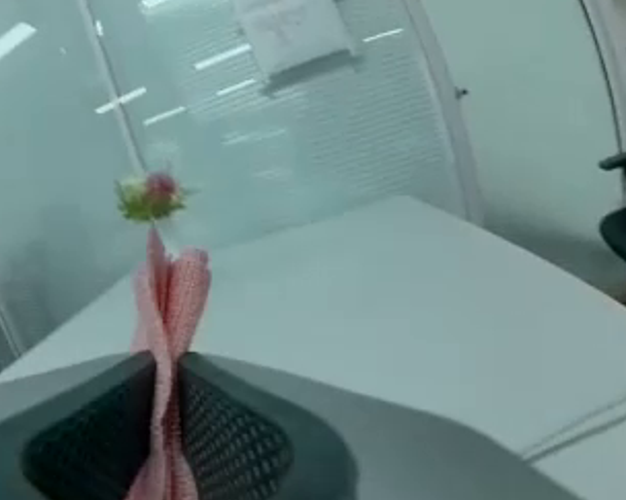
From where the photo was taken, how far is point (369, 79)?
3.424 ft

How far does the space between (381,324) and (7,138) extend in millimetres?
1639

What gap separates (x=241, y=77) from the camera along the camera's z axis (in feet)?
3.214

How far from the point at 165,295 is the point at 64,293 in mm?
1549

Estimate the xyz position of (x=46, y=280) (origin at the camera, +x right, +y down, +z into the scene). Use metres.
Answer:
(-1.254, 0.204, 1.139)

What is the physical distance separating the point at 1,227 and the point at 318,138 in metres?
1.588

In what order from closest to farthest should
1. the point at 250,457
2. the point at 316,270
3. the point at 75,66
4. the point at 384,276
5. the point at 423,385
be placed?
the point at 250,457, the point at 423,385, the point at 384,276, the point at 316,270, the point at 75,66

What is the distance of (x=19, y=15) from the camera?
28.00 inches

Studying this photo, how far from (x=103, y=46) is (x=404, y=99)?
1158mm

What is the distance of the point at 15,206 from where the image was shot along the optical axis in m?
1.004

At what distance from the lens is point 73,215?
105.5cm

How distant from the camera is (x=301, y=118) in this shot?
1.049 m

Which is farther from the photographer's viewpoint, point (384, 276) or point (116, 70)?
point (116, 70)

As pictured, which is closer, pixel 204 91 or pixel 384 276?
pixel 384 276

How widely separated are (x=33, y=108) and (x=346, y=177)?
1.359 metres

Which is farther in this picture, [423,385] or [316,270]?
[316,270]

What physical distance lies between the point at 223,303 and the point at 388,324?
1.126ft

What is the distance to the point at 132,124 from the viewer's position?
0.970m

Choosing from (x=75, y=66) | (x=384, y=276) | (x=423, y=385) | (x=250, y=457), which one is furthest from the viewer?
(x=75, y=66)

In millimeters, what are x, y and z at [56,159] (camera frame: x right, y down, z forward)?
(-1059, -377, 968)

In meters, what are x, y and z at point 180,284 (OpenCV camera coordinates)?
(-0.044, 0.013, 0.100)

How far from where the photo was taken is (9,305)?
3.828 feet

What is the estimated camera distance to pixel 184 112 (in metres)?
0.986
